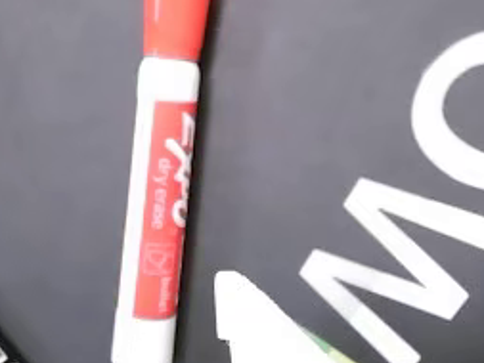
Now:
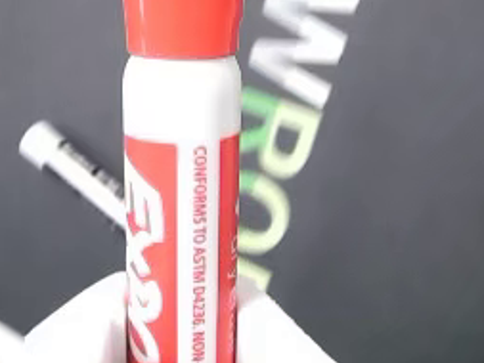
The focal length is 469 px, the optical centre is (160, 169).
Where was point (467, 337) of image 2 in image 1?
out of view
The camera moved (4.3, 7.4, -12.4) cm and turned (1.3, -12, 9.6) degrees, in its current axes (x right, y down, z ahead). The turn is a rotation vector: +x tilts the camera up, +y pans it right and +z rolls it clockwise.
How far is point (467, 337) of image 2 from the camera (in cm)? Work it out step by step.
Match in image 1: out of view, so can't triangulate
Depth by eye: about 23.2 cm
